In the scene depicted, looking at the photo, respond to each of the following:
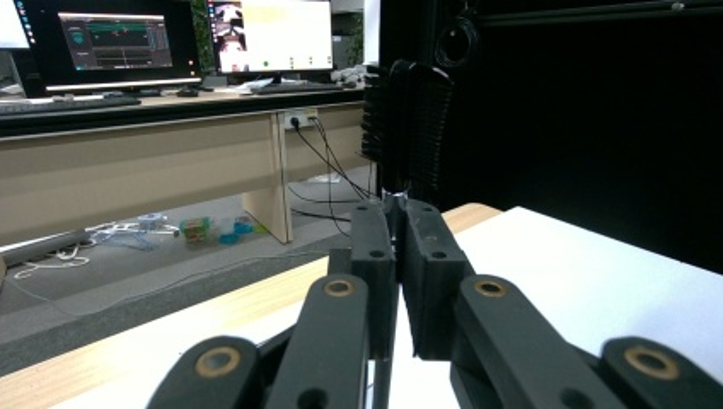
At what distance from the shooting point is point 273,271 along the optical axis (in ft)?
5.302

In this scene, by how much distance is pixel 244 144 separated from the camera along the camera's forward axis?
5.045 ft

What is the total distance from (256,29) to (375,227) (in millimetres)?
1832

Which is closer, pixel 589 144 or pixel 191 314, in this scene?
pixel 191 314

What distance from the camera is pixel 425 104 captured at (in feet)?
0.377

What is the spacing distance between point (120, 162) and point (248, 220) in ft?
2.605

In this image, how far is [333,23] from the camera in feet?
5.930

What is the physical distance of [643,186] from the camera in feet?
3.318

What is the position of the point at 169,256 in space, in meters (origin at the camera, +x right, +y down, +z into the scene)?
(-0.893, 0.243, 1.723)

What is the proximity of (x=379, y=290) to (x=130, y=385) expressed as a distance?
0.354 meters

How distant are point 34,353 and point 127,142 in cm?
74.9

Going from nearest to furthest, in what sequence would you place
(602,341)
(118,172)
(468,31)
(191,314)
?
1. (602,341)
2. (191,314)
3. (468,31)
4. (118,172)

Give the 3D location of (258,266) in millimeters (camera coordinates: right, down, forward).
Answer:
(-455, 277, 1645)

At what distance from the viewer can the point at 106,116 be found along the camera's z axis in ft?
2.876

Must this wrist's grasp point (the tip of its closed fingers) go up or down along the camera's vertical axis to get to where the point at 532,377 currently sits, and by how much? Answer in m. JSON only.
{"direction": "down", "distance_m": 0.017}

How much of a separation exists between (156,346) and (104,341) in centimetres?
6.4

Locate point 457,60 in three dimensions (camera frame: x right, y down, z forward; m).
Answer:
(0.338, -0.503, 1.289)

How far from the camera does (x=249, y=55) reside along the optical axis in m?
1.711

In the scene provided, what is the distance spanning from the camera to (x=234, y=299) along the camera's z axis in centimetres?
47.0

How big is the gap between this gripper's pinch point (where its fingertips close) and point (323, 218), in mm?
1959

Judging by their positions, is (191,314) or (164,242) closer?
(191,314)

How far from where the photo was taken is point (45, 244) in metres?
1.742

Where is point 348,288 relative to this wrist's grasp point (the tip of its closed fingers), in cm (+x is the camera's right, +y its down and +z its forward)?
(-1.2, 1.0, -3.9)

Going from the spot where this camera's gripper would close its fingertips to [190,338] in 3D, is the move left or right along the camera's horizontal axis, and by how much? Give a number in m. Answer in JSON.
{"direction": "left", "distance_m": 0.196}

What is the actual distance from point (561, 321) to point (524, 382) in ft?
1.378

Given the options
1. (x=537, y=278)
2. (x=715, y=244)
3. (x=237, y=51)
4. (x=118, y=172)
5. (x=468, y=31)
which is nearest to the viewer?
(x=537, y=278)

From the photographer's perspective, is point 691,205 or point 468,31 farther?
point 468,31
